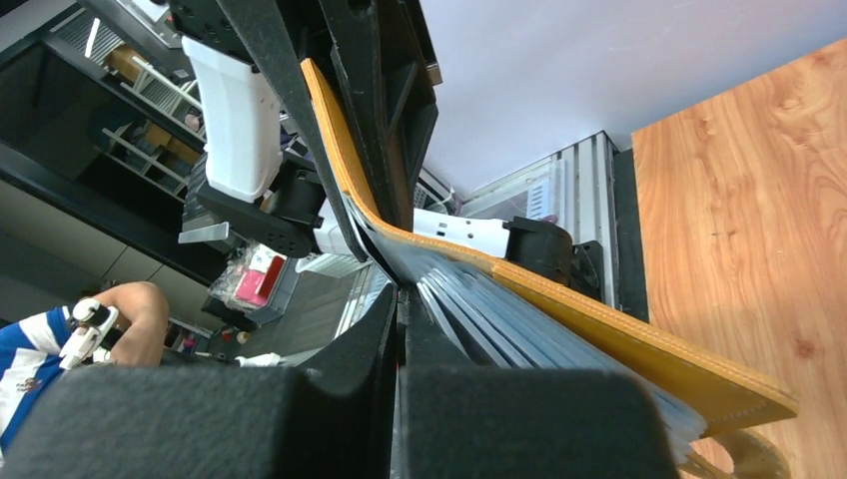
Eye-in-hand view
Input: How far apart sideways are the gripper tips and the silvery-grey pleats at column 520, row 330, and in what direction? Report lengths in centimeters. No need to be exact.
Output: Looks like 3 cm to the right.
